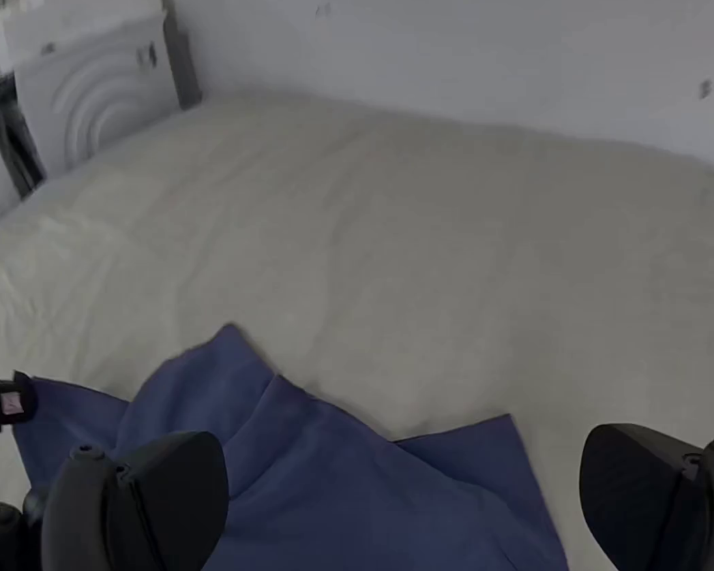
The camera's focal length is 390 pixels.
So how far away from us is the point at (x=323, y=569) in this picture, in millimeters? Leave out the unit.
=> 240
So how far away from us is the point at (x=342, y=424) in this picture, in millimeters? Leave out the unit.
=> 323
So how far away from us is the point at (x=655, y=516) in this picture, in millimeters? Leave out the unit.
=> 56
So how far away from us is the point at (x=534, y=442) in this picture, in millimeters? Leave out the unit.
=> 288
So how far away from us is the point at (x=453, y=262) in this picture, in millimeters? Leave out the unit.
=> 457
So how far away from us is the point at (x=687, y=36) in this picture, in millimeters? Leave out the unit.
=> 481
